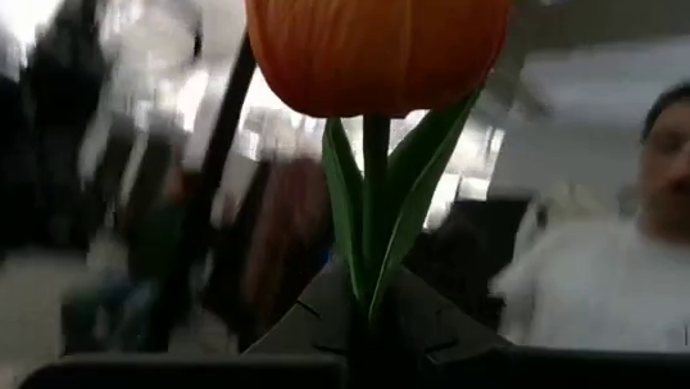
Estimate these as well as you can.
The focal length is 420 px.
### Camera-wise, point column 405, row 344 or point column 331, row 272, which is closer?
point column 405, row 344

### Checking: how far is point column 435, row 161 from my camera right now, in centimeters? A rough figure will do.
9

### For point column 278, row 335 and point column 402, row 175, whose distance to the camera is larger?
point column 402, row 175

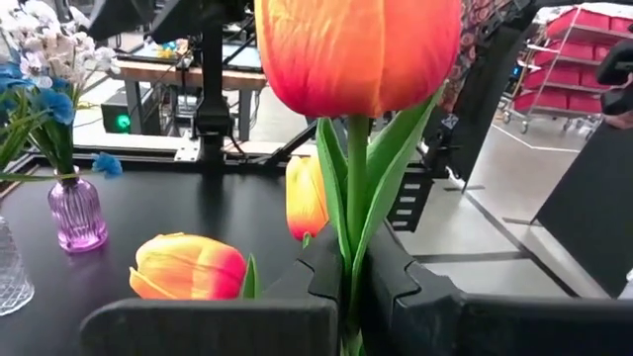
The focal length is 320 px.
### Camera-wise, point column 45, row 127 or point column 435, row 45, which is closer?
point column 435, row 45

### Checking: how far is point column 594, row 18 from my camera right now, in centimeters? A rough figure will do.
344

### For point column 309, row 73 and point column 190, row 48, whose distance to the camera is larger?
point column 190, row 48

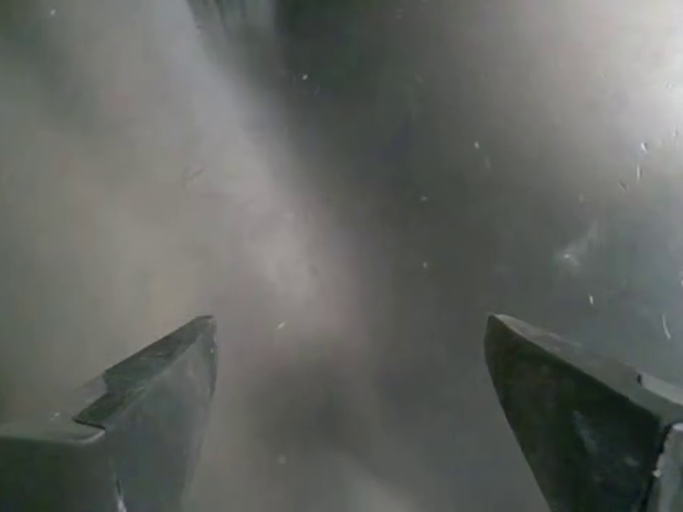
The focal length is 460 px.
### Checking: how far is point column 319, row 147 from my camera right now, in centimeters? A rough figure will do.
27

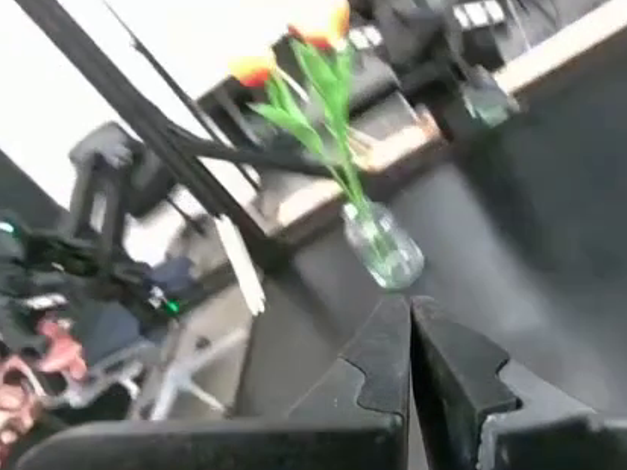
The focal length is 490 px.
### Checking: how far is point column 513, row 294 from my camera right now, in centimeters? A rough figure will do.
43

